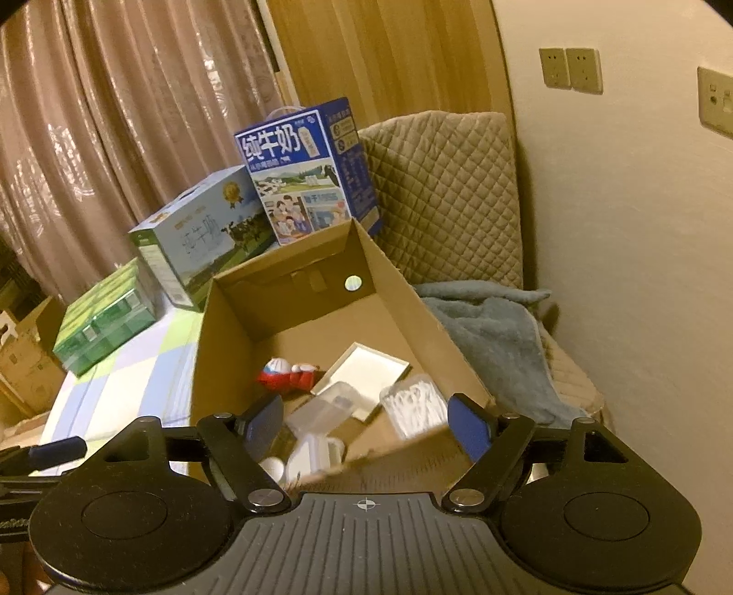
Comparing the quilted chair at (449, 192) with the wall sockets at (571, 69), the object at greater depth is the quilted chair.
Seen from the camera, the point at (604, 403) lies at a depth of 0.603 meters.
The camera is separated from the point at (283, 383) by 0.392 meters.
The grey-blue blanket at (490, 334) is at a depth of 0.701 meters.
From the lens, the point at (386, 187) is about 0.694 meters away.
The camera sees the point at (497, 221) at a depth of 0.768 meters.
